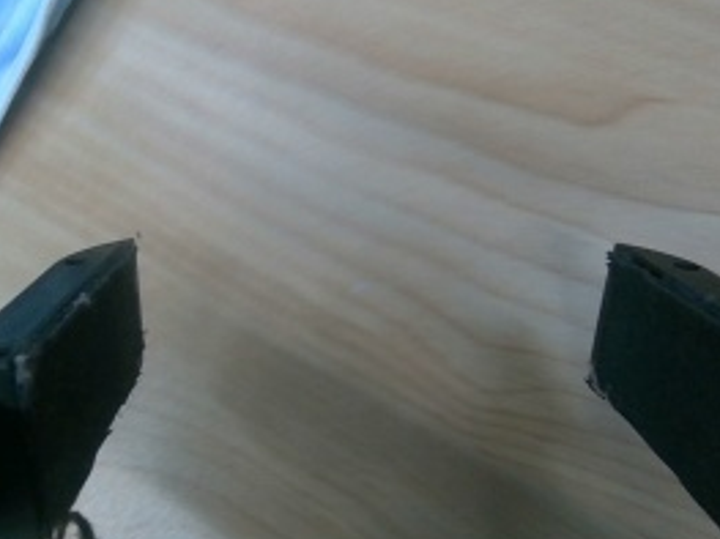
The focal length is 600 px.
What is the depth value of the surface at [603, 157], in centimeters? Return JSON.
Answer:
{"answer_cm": 13.5}
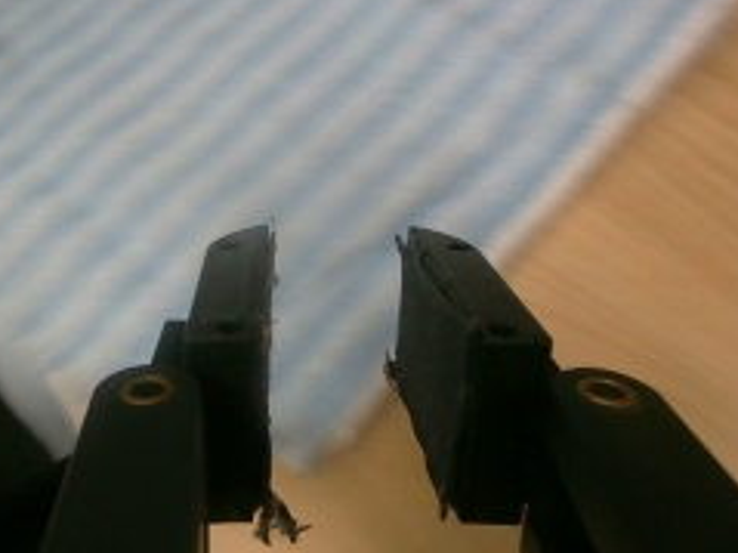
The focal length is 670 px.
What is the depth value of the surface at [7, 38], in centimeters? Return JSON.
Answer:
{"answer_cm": 27.1}
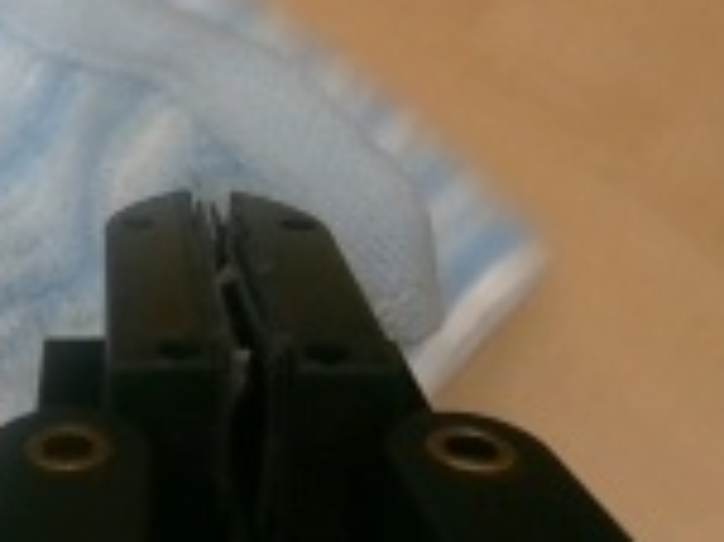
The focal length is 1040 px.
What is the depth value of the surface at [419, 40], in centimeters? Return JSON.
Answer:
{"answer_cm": 28.5}
